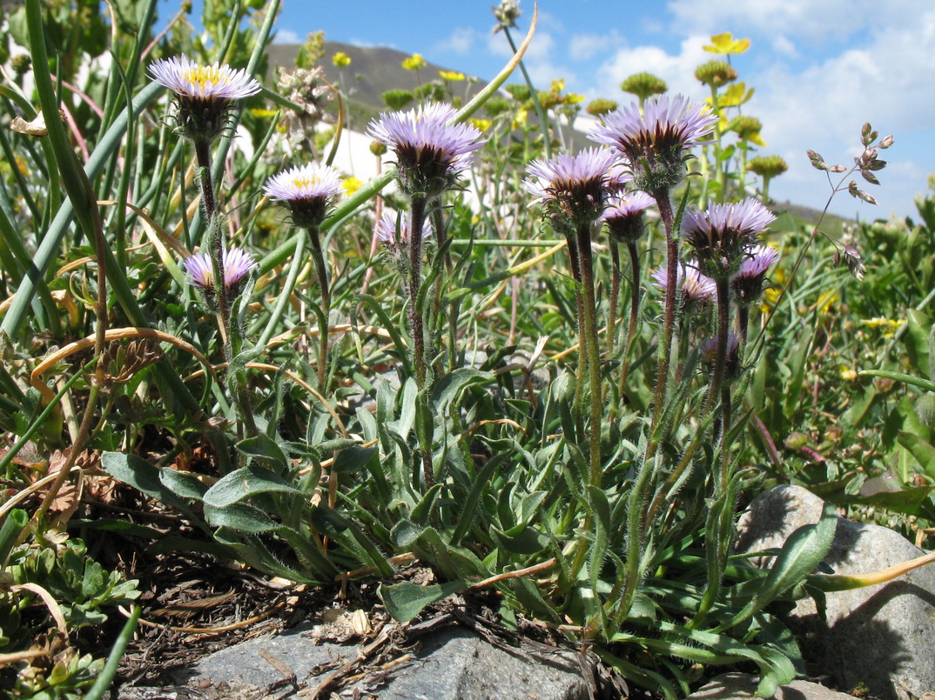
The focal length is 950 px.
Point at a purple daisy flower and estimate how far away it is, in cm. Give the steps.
Location: (656, 137)
Opposite edges: (617, 151), (715, 116)
Size in the image = √((715 - 617)² + (151 - 116)²) = 104 px
Physical size ≈ 2.6 cm
Depth = focal length · physical size / size in the image = 950 · 2.6 / 104 = 23.8 cm
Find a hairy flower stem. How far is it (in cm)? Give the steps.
Location: (588, 356)
Opposite edges: (584, 226), (595, 485)
Size in the image = √((595 - 584)² + (485 - 226)²) = 259 px
Physical size ≈ 7.0 cm
Depth = focal length · physical size / size in the image = 950 · 7.0 / 259 = 25.7 cm
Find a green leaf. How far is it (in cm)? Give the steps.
Location: (793, 562)
Opposite edges: (725, 629), (836, 510)
Size in the image = √((836 - 725)² + (629 - 510)²) = 163 px
Physical size ≈ 4.5 cm
Depth = focal length · physical size / size in the image = 950 · 4.5 / 163 = 26.2 cm
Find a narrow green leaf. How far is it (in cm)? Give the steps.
Location: (414, 596)
Opposite edges: (383, 603), (467, 585)
Size in the image = √((467 - 383)² + (603 - 585)²) = 86 px
Physical size ≈ 2.3 cm
Depth = focal length · physical size / size in the image = 950 · 2.3 / 86 = 25.4 cm
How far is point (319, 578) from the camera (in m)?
0.29
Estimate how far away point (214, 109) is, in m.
0.26
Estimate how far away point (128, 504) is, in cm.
31.3
